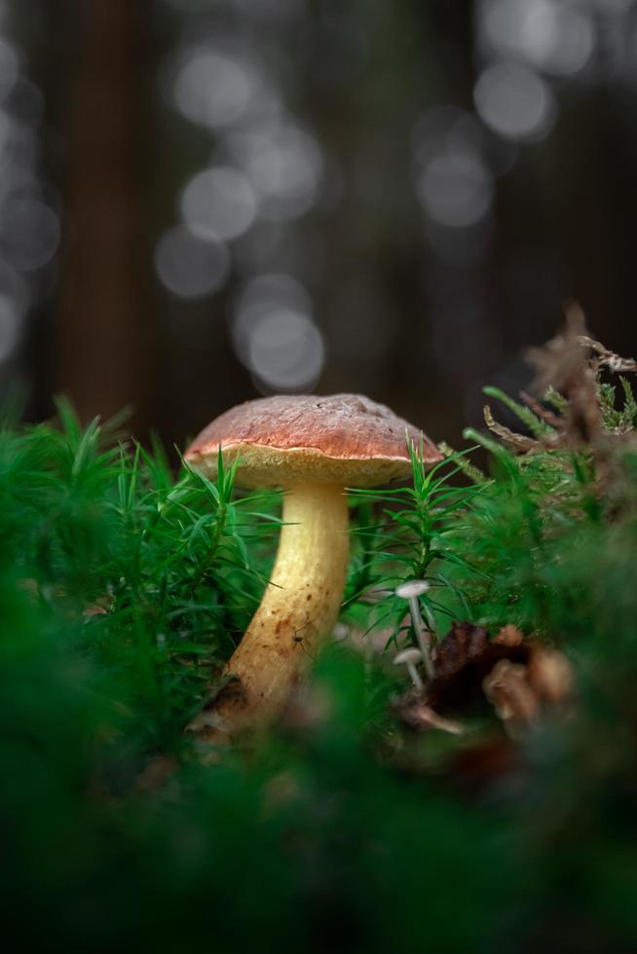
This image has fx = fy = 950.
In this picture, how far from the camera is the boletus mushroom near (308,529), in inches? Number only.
10.8

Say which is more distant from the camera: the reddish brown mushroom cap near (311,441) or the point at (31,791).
reddish brown mushroom cap near (311,441)

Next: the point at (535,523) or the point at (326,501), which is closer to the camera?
point at (535,523)

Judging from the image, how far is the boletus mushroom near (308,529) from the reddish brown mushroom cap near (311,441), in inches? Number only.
1.4

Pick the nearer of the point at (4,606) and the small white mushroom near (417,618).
point at (4,606)

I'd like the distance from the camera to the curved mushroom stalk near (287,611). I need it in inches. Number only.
10.3

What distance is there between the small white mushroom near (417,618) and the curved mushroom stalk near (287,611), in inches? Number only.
1.7

